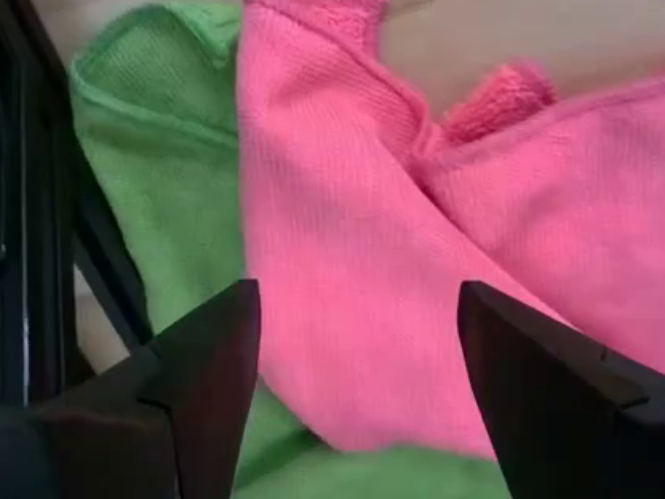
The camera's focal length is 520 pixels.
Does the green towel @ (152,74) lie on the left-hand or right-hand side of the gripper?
left
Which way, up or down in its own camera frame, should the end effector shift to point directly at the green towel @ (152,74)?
up
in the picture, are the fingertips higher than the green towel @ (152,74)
no
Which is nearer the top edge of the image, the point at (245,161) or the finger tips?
the point at (245,161)
